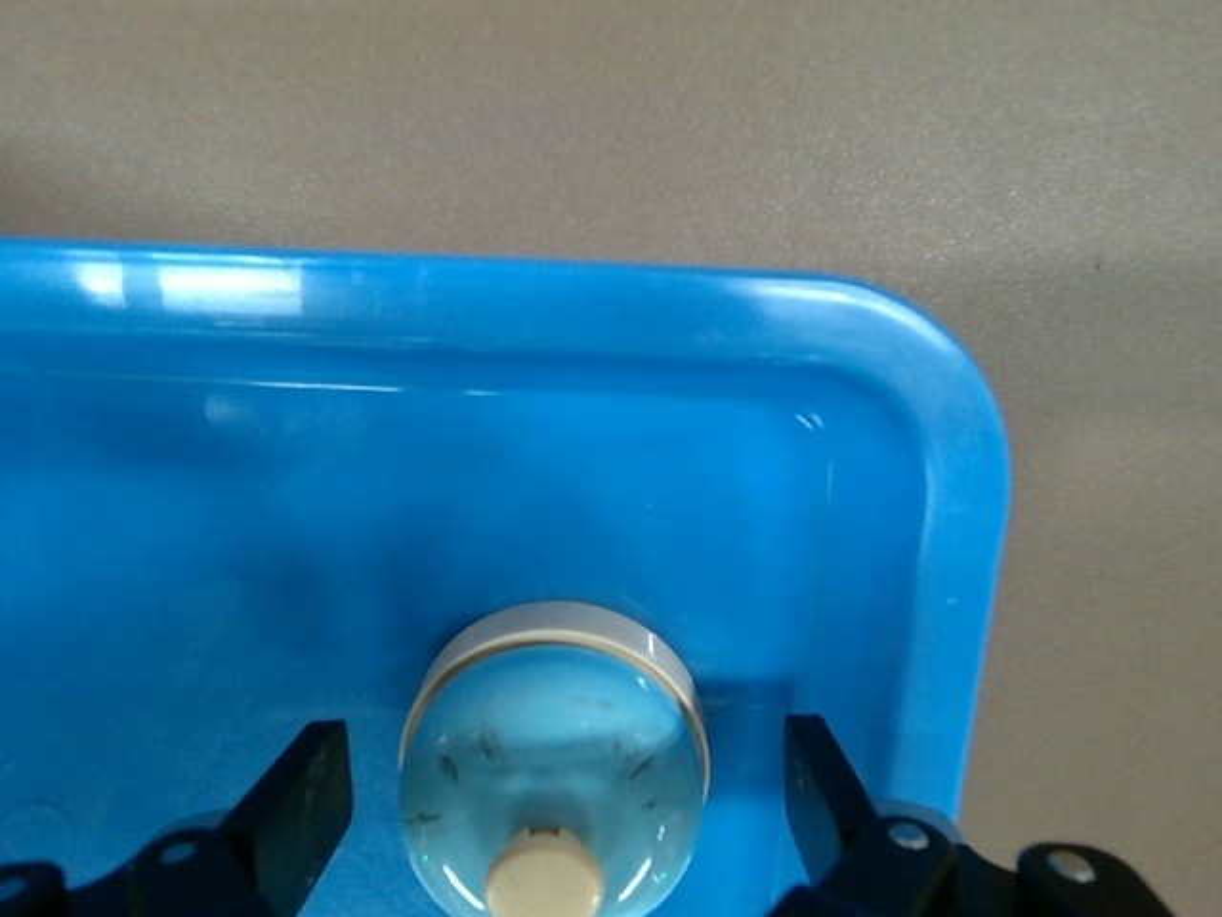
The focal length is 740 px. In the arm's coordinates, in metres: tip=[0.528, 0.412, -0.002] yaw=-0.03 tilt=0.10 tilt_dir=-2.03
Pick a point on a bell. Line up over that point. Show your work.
Bell: pixel (556, 755)
Going straight down, the gripper lands at: (566, 730)
Gap right in the image ≈ 0.002 m
Gap up in the image ≈ 0.016 m (as if seen from straight overhead; perspective puts the point's pixel below the landing spot)
Image right, in the arm's axes = (cos(yaw), sin(yaw)) = (cos(-0.03), sin(-0.03)) = (1.000, -0.030)
Image up, in the arm's axes = (-sin(yaw), cos(yaw)) = (0.030, 1.000)
Move = gap right × image right + gap up × image up = 0.002 × (1.000, -0.030) + 0.016 × (0.030, 1.000) = (0.002, 0.016) m
Target = tip + move = (0.528, 0.412) + (0.002, 0.016) = (0.530, 0.428) m
Distance to move = √(0.002² + 0.016²) = 0.016 m
Lined up before the move (within 0.02 m)? 0.016 < 0.02, so yes
